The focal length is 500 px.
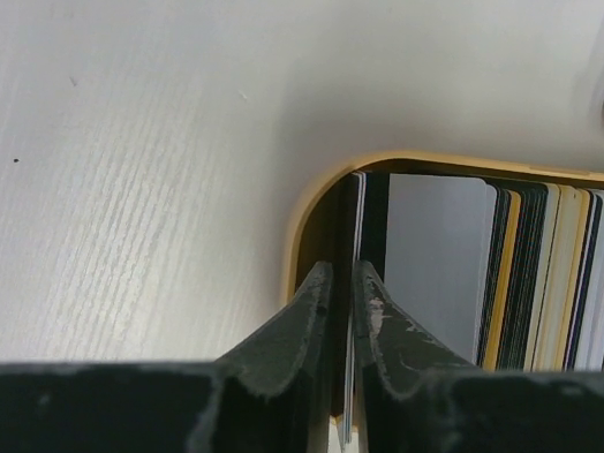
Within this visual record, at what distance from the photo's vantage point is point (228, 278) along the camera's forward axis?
0.681 feet

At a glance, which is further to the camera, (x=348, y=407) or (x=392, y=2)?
(x=392, y=2)

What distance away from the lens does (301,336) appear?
9.0 centimetres

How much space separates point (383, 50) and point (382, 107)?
0.92 inches

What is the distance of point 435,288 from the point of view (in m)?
0.176

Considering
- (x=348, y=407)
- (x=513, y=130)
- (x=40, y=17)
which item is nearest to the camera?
(x=348, y=407)

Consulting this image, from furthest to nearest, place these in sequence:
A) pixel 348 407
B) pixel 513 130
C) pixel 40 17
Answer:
pixel 513 130, pixel 40 17, pixel 348 407

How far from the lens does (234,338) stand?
8.33 inches

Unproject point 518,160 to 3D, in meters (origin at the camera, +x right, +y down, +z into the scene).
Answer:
(0.097, -0.029, 0.214)

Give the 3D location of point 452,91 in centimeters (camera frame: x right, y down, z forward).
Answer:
(6.5, -5.8, 20.6)

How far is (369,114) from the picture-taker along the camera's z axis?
204 mm

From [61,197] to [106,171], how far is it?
0.063ft

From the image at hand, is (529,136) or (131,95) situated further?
(529,136)

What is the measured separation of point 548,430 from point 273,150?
179 mm

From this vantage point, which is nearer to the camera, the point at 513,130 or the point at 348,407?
the point at 348,407

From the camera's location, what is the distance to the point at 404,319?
0.097 metres

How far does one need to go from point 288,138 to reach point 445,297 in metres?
0.087

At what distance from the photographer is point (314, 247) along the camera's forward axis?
0.189 meters

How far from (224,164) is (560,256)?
0.135 m

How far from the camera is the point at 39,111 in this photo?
7.48 inches

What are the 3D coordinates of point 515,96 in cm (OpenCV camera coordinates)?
(9.5, -5.8, 21.0)

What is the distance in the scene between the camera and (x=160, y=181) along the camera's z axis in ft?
0.652

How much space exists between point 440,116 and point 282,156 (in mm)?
70
